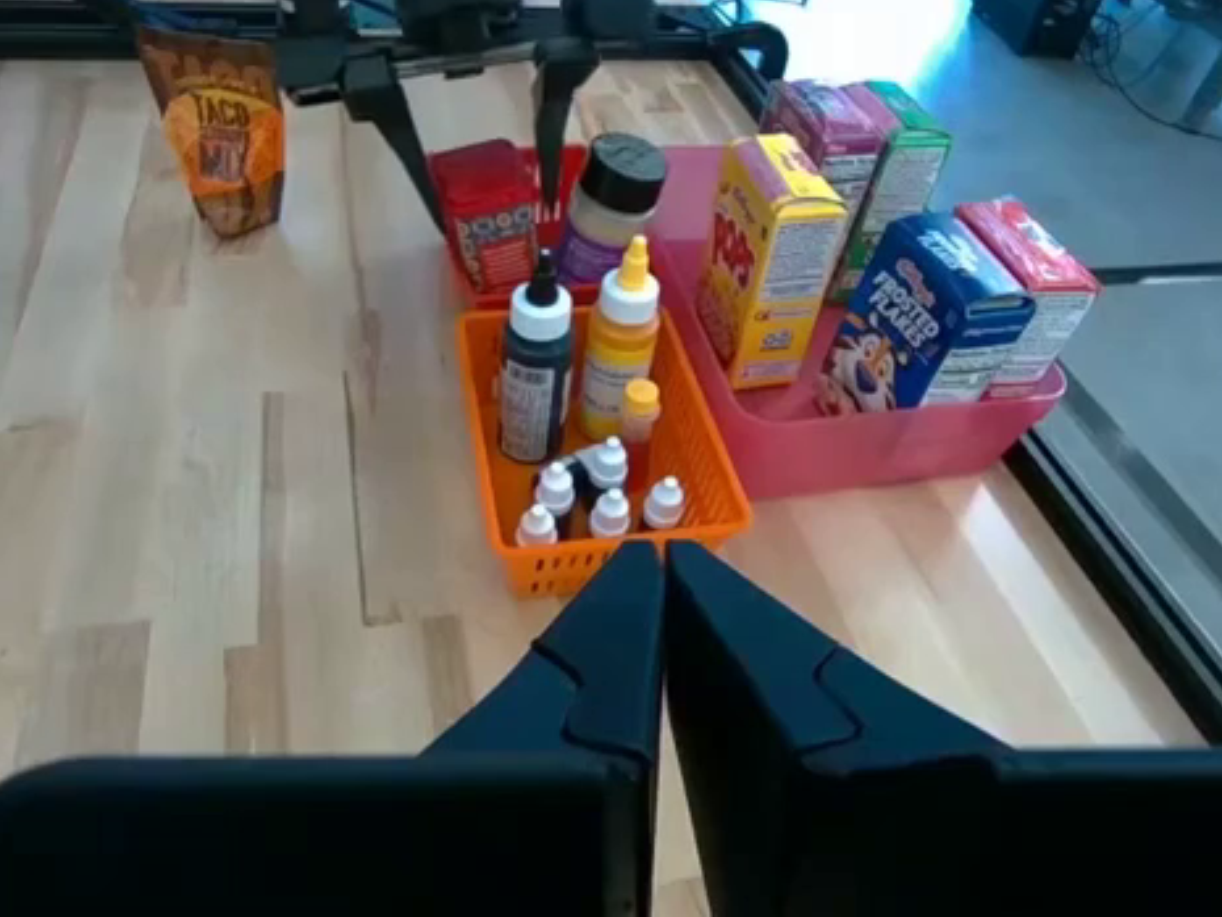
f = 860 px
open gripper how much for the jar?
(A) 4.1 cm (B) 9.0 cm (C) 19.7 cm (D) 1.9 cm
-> A
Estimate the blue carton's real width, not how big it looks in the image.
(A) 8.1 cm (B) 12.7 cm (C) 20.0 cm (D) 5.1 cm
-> A
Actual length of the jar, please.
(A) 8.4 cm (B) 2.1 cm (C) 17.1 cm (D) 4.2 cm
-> A
